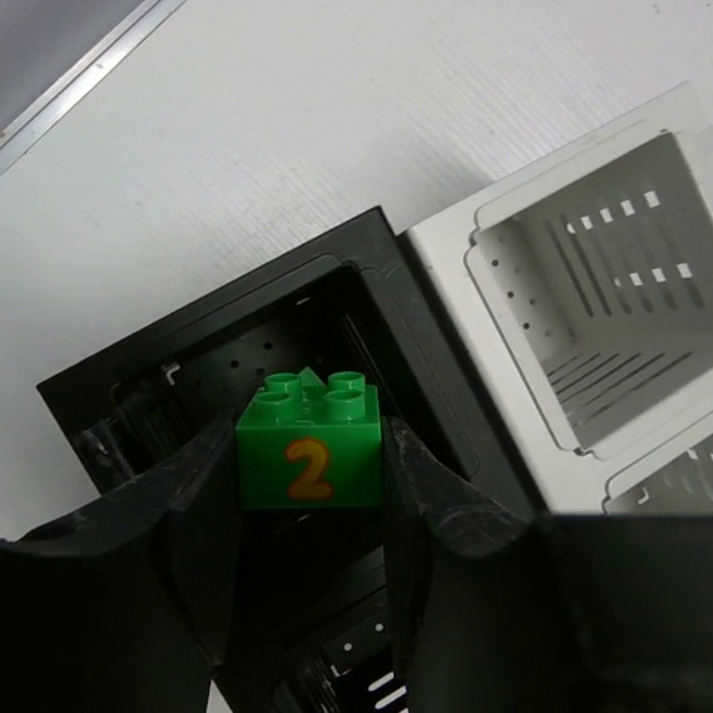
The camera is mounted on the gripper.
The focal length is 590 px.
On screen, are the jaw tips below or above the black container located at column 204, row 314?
In the picture, the jaw tips are below the black container located at column 204, row 314.
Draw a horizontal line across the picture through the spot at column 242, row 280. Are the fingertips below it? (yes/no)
Yes.
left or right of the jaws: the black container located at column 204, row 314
Left!
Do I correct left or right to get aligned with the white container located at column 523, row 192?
Pretty sure it's right.
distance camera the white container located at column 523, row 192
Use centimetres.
17.3 cm, roughly.
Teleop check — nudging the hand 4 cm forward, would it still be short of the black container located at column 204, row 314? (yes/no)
No
